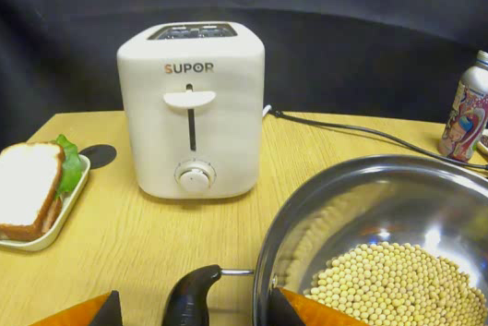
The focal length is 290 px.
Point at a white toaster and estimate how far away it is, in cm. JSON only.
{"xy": [188, 64], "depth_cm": 19.4}
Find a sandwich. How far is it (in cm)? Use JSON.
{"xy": [12, 207], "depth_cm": 21.9}
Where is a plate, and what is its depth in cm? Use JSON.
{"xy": [32, 246], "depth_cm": 21.1}
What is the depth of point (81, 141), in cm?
37.3
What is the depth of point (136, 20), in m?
0.433
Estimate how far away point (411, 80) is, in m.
0.486
